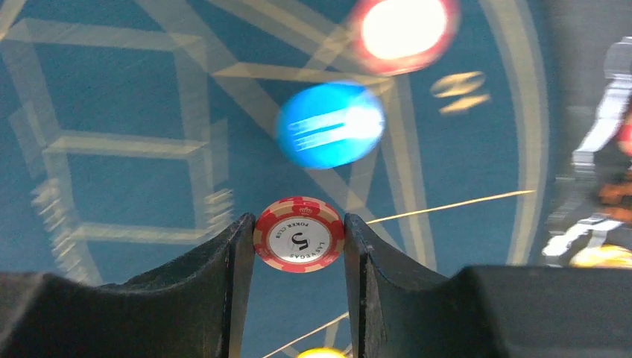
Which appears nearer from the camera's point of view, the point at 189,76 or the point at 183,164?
the point at 189,76

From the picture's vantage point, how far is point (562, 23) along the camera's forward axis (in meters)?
0.17

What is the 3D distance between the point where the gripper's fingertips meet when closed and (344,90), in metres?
0.07

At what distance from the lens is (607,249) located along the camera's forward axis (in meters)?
0.24

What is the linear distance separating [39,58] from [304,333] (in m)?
0.27

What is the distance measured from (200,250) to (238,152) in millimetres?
106

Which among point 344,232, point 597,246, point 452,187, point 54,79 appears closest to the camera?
point 344,232

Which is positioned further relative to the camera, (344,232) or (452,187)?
(452,187)

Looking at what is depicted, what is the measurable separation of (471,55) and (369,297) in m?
0.15

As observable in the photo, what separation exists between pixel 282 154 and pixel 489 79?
0.409ft

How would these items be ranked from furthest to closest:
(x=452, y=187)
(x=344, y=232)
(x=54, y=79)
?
1. (x=452, y=187)
2. (x=54, y=79)
3. (x=344, y=232)

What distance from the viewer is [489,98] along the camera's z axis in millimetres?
183

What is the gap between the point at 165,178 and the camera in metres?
0.20

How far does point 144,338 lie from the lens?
0.06 metres

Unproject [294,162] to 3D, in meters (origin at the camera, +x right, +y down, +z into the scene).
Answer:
(-0.014, -0.012, 0.200)

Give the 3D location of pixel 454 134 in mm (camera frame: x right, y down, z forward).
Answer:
(83, -29, 194)

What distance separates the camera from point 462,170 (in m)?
0.21

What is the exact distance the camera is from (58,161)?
194mm

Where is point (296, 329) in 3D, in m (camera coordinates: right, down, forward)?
(-0.017, 0.129, 0.283)

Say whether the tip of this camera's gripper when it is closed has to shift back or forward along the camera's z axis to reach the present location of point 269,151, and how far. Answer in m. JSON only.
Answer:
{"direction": "forward", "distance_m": 0.046}

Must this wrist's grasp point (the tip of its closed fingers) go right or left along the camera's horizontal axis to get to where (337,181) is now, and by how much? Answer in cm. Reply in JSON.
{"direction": "right", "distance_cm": 2.2}

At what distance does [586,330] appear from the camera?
0.098 feet

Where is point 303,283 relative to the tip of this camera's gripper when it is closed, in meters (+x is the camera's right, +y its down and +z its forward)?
(-0.002, 0.061, 0.103)

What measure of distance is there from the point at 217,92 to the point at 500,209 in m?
0.20

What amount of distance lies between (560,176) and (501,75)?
0.301ft

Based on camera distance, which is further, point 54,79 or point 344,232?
point 54,79

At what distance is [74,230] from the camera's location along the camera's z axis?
0.22 meters
